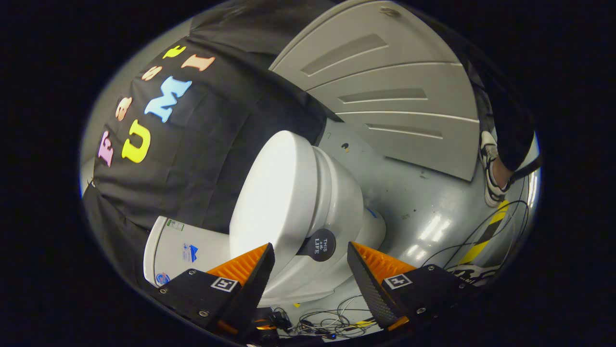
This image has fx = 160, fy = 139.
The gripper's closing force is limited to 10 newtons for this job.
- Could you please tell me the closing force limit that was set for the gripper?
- 10 newtons
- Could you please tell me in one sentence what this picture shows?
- A wide-angle view from a gripper with two orange-lined fingers shows a large, rounded white object on a shiny grey floor, beside a black cloth with colourful letters on it.
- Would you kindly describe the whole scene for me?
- A large, rounded white object stands in the middle of the view, with the two fingers of a gripper in front of it. Behind it are a black cloth decorated with colourful letters and a pale grey panel with long recessed grooves. Cables and some yellow and black tape lie on the shiny grey floor, and a person's shoe can be seen at the right.
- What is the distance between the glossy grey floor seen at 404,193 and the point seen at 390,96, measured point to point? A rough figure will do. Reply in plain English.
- The distance is about 39 centimeters.
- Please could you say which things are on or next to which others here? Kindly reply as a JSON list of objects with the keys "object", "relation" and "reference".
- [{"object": "colourful letters", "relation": "on", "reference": "black cloth"}, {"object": "round black tag", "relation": "on", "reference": "rounded white object"}, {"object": "rounded white object", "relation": "next to", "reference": "black cloth"}, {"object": "cables", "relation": "on", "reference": "floor"}]
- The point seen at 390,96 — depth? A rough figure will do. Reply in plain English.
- Roughly 21 centimeters.
